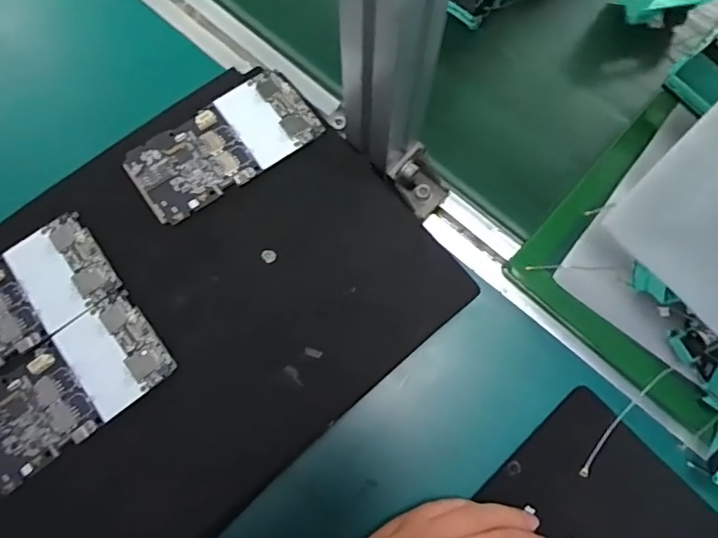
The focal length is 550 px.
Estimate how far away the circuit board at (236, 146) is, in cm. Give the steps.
Endpoints: (142, 197), (302, 97)
True size ≈ 13.4 cm
Size in the image = √((302 − 142)² + (197 − 97)²) = 189 px
Distance = focal length × true size ÷ size in the image = 550 × 13.4 ÷ 189 = 39.0 cm
